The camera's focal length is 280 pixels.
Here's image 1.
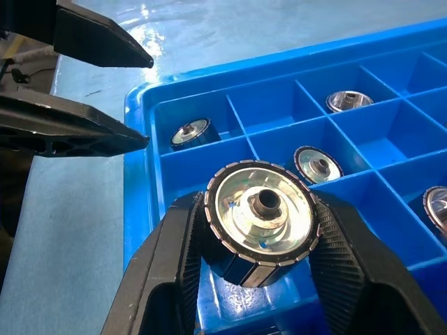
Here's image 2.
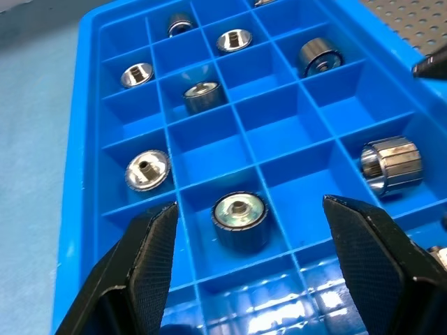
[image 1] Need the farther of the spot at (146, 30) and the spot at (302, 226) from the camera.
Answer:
spot at (146, 30)
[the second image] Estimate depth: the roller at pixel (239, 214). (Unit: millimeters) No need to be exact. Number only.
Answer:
162
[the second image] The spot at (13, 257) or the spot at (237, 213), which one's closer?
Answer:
spot at (237, 213)
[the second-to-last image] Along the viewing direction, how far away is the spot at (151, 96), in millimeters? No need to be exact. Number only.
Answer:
198
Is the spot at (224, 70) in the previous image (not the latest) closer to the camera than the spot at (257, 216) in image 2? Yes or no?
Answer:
No
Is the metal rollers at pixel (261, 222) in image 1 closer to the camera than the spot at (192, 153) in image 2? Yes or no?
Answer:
Yes
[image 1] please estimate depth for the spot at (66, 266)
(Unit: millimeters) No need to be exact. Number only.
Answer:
176
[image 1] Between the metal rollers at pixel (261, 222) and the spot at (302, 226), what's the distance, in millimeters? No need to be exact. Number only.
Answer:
13
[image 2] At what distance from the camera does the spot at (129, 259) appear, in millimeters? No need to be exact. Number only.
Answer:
67
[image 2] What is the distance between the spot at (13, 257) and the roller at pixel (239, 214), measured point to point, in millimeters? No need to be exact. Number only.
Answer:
185
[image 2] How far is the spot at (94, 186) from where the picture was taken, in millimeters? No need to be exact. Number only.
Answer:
174
